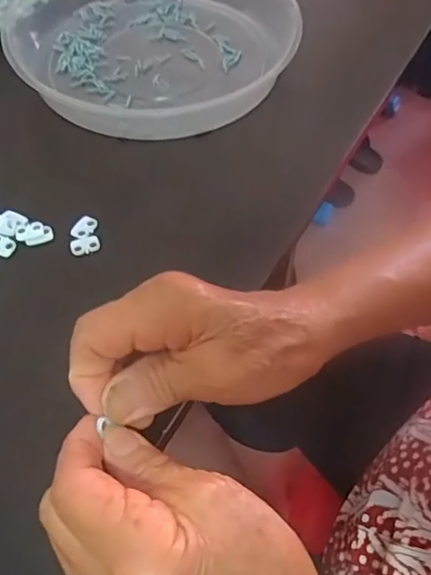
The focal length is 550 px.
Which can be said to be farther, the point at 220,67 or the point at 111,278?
the point at 220,67

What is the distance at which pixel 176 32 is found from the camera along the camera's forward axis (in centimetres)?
51.8

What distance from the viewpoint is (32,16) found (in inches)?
20.92

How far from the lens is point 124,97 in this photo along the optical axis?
46.5 centimetres

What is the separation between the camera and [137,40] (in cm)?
51.3

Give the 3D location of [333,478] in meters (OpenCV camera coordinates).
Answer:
(0.117, 0.190, 0.530)

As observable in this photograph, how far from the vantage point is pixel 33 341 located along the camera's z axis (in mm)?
342

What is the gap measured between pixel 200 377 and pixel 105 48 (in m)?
0.382

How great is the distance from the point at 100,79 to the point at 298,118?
0.170m

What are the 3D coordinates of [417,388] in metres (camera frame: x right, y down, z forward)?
(0.203, 0.103, 0.545)

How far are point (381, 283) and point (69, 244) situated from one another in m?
0.209

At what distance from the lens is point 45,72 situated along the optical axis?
0.479 m

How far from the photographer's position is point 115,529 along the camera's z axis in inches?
6.91

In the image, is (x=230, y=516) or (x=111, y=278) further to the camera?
(x=111, y=278)

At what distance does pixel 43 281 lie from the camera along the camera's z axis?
1.166 feet

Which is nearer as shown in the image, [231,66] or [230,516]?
[230,516]

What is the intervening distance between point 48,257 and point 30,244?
0.056ft

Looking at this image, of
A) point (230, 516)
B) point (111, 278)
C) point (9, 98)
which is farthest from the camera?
point (9, 98)

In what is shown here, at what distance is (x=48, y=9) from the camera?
53.8 cm

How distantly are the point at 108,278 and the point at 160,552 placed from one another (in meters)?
0.214

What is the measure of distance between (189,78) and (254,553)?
399 mm

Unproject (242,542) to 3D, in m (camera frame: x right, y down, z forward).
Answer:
(0.010, 0.090, 0.187)

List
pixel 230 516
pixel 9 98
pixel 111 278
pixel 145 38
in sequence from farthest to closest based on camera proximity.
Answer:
pixel 145 38
pixel 9 98
pixel 111 278
pixel 230 516
